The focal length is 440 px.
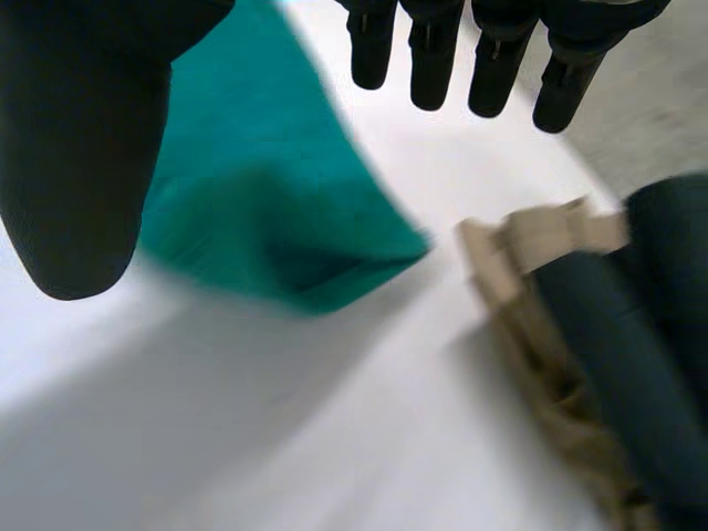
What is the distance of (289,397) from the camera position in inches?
8.05

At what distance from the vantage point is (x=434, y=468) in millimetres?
229

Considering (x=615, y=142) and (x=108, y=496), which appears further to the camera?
(x=615, y=142)

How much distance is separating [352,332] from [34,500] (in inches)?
5.78

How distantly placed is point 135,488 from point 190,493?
2.1 cm

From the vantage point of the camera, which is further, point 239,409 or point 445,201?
point 445,201

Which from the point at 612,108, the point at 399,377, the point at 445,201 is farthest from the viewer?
the point at 612,108

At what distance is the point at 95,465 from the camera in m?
0.161

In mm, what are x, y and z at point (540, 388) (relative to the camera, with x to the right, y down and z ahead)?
(118, 78, 268)

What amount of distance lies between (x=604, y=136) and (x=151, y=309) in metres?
0.625

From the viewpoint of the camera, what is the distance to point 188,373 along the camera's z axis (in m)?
0.187

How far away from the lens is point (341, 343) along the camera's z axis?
229mm

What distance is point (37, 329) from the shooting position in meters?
0.168

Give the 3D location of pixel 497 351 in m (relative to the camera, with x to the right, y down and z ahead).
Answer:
(0.096, 0.059, 0.285)

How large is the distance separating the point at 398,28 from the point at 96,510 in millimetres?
504

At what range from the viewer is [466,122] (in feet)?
1.494

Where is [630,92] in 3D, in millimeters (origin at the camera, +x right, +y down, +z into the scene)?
(363, -220, 559)

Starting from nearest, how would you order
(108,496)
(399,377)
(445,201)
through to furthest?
(108,496), (399,377), (445,201)

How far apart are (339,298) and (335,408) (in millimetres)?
61

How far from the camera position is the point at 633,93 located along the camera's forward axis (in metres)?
0.558

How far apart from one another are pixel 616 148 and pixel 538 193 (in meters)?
0.224

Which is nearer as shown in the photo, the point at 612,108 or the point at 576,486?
the point at 576,486

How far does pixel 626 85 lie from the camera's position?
559mm
